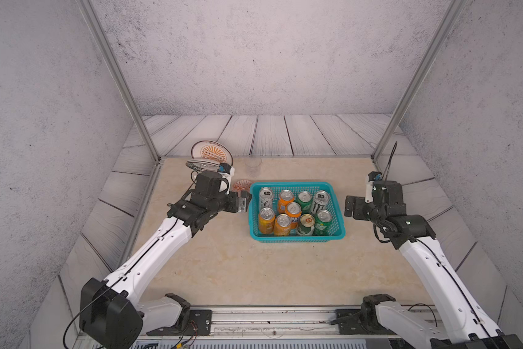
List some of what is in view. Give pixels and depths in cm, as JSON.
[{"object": "clear glass cup", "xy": [254, 163], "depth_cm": 112.6}]
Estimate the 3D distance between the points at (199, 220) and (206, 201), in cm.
5.8
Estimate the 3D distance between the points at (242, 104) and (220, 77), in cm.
15.1
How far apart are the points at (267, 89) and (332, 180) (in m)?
0.534
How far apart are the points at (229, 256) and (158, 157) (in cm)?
69.3
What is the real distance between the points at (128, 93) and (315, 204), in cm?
89.4
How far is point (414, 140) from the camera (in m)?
0.983
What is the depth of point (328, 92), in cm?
99.5
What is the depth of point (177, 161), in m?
1.258
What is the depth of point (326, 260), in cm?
89.1
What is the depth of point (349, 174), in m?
1.170
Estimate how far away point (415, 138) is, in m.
0.977
